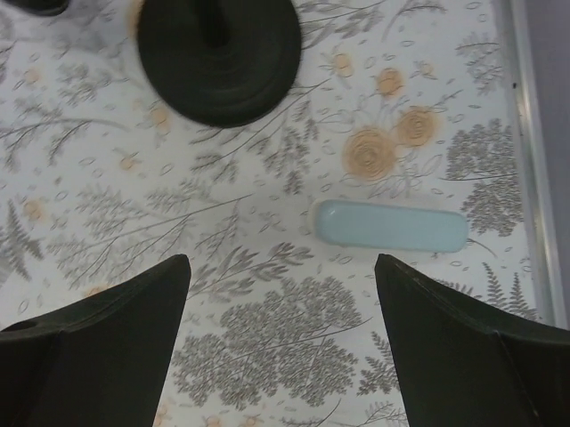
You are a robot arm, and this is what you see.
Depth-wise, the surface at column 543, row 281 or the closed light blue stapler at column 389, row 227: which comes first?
closed light blue stapler at column 389, row 227
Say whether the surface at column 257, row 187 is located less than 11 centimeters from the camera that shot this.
No.
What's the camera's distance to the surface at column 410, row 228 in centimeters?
22.4
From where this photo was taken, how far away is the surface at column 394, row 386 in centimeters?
28.1
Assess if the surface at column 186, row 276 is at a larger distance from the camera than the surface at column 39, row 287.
No.
